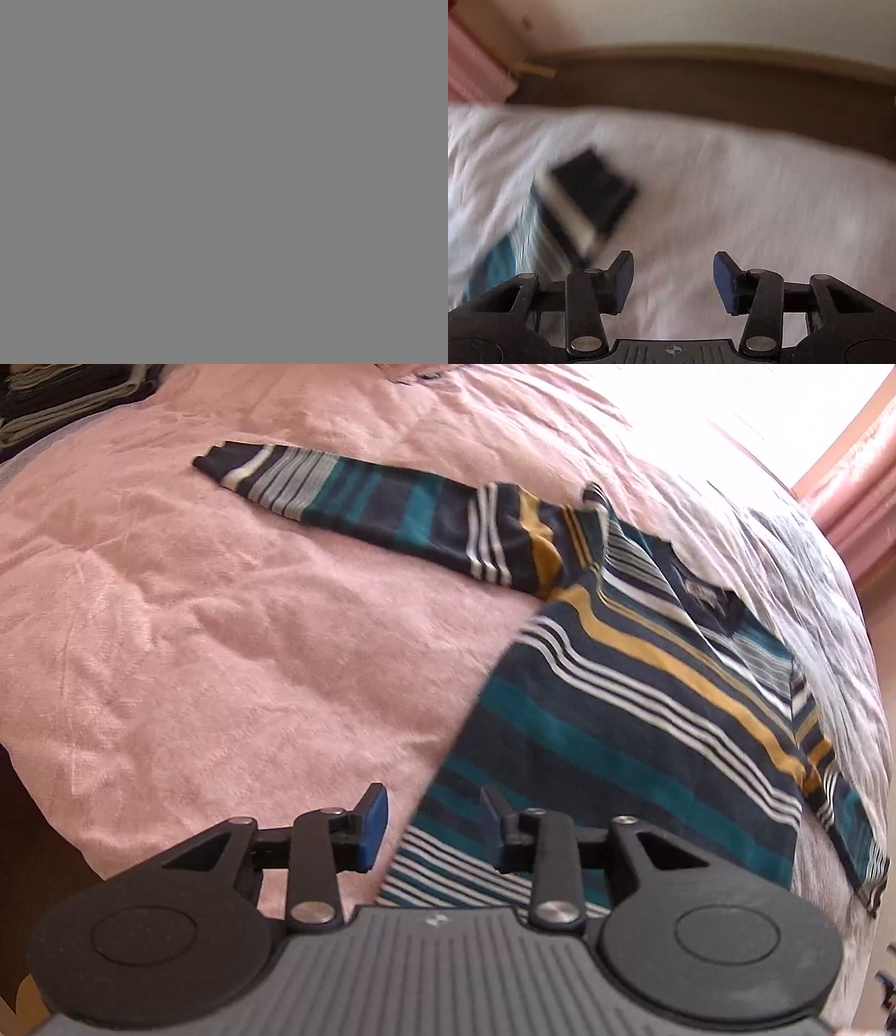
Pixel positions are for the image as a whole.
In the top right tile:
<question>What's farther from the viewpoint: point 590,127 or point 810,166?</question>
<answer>point 590,127</answer>
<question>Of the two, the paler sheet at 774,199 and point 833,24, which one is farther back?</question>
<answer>point 833,24</answer>
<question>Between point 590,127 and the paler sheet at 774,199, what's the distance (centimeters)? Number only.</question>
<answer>22.9</answer>
